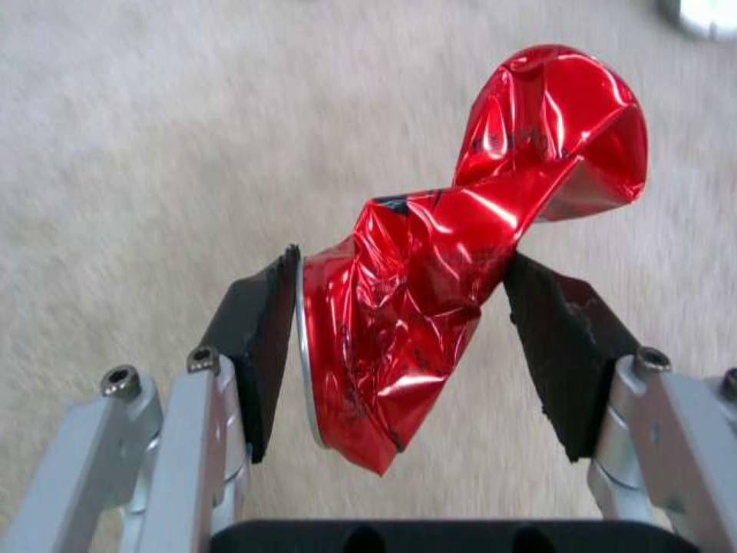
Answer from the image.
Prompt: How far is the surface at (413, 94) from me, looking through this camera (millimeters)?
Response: Approximately 542 mm

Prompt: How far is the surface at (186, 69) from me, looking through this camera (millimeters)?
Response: Approximately 597 mm

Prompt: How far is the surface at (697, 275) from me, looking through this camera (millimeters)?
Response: Approximately 397 mm

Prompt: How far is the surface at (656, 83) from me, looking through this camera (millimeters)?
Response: Approximately 527 mm

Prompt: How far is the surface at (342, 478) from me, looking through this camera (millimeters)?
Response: Approximately 331 mm

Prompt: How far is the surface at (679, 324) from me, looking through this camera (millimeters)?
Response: Approximately 374 mm

